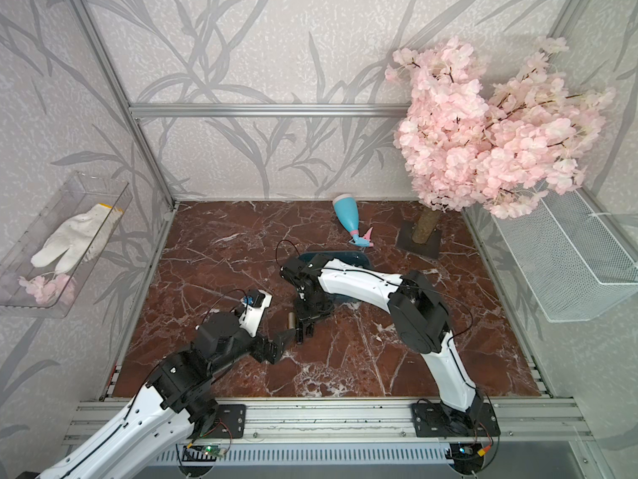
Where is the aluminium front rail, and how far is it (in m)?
(344, 422), 0.762 m
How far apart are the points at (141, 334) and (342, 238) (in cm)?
70.1
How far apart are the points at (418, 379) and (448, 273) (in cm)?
36.8
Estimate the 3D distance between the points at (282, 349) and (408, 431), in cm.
38.0
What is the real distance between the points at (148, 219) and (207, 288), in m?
0.363
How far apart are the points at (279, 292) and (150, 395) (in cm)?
50.4
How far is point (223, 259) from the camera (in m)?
1.058
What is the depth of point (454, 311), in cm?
93.9
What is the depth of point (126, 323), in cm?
96.5
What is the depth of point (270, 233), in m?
1.131
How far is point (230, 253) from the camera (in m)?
1.078
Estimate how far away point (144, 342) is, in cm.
87.8
